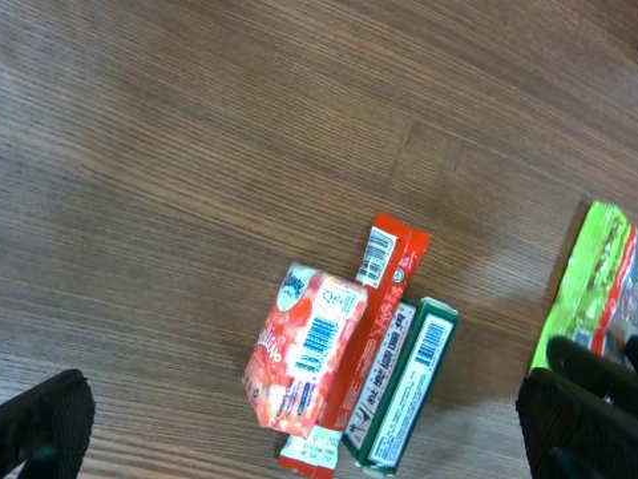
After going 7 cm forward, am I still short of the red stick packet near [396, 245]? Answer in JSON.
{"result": true}

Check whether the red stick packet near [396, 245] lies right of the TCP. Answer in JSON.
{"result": true}

